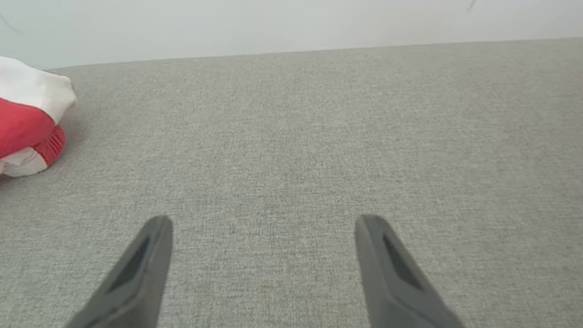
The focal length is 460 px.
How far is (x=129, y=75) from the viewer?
16.44 inches

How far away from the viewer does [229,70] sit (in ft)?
1.346

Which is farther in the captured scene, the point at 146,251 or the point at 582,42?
the point at 582,42

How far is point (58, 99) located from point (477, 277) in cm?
25.4

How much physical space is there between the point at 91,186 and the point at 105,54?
397 mm

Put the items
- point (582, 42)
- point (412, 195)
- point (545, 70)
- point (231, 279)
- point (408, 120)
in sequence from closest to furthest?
1. point (231, 279)
2. point (412, 195)
3. point (408, 120)
4. point (545, 70)
5. point (582, 42)

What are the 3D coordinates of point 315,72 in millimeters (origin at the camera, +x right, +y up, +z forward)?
(19, 74, 389)

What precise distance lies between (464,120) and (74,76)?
1.132 feet

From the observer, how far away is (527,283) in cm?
20.0

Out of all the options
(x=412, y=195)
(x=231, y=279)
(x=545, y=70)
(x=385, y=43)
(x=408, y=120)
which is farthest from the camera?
(x=385, y=43)

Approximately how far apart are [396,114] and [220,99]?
0.132 meters

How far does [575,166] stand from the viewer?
0.856ft

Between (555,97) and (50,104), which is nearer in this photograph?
(50,104)

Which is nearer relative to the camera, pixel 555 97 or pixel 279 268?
pixel 279 268

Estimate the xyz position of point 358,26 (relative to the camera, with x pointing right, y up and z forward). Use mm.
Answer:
(84, 174, 614)

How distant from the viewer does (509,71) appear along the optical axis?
37.2 cm

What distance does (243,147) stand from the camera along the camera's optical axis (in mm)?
292

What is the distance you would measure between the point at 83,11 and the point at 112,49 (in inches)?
2.19

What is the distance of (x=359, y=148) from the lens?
283 mm

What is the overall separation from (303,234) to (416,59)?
0.238m

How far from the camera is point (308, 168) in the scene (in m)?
0.269

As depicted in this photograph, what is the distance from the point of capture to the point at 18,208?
256 mm

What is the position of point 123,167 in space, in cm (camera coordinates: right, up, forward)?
(-10.5, -0.2, 28.1)
